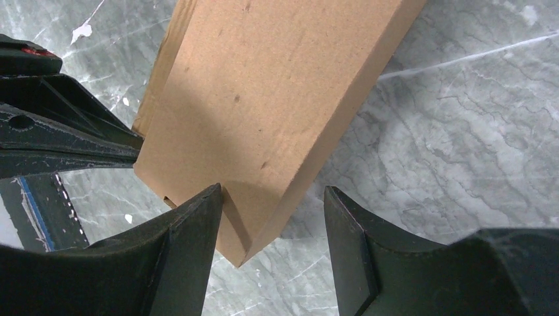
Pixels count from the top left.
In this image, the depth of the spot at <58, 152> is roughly 154 mm.
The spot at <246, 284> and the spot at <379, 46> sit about 188 mm from each other.
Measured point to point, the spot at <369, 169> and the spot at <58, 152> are 175 mm apart.
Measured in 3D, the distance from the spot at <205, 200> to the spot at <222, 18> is 87 mm.
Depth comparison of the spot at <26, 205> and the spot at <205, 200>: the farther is the spot at <26, 205>.
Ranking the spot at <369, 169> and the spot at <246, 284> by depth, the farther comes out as the spot at <246, 284>.
